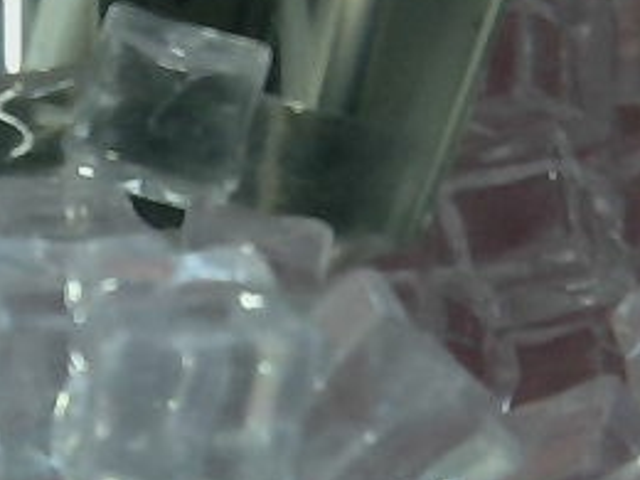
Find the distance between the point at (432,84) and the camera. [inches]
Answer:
5.6 inches
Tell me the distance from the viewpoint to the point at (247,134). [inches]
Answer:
5.4 inches
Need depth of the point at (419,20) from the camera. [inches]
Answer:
5.4 inches
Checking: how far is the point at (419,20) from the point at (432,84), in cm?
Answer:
0.8 centimetres
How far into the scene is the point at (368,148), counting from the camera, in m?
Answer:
0.141 metres
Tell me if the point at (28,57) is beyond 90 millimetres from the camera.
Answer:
Yep
